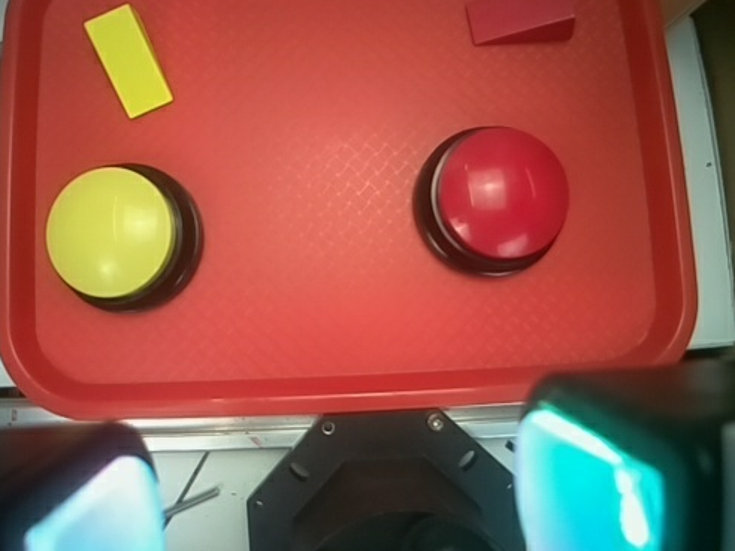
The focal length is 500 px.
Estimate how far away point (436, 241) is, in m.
0.289
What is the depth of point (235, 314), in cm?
29.7
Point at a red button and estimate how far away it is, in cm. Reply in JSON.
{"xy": [498, 194], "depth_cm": 27.2}
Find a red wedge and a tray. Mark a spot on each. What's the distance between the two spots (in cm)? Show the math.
Red wedge: at (522, 17), depth: about 30.3 cm
Tray: at (326, 357), depth: about 29.5 cm
Offset in the image plane: about 24.5 cm
Depth offset = 30.3 - 29.5 = 0.8 cm
Straight-line distance = sqrt(offset in the image plane^2 + depth offset^2) = sqrt(24.5^2 + 0.8^2) = 24.5 cm
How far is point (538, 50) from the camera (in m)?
0.312
